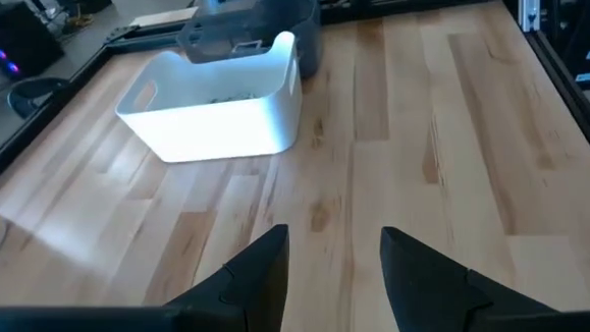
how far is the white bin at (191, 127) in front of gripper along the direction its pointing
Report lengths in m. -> It's 0.266 m.
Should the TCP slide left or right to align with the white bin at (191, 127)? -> It's left for the white bin at (191, 127).
